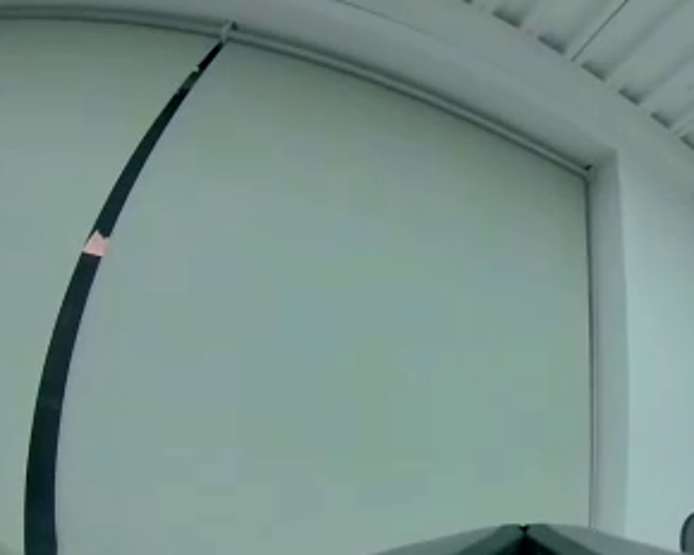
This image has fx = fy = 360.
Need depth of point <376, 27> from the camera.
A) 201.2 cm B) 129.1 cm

B)

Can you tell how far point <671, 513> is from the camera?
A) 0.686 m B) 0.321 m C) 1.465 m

A)

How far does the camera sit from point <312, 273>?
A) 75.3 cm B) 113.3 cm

B)

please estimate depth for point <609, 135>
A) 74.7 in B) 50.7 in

B)

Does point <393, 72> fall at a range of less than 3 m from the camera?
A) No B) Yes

B)

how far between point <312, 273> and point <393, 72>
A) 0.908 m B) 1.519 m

A)

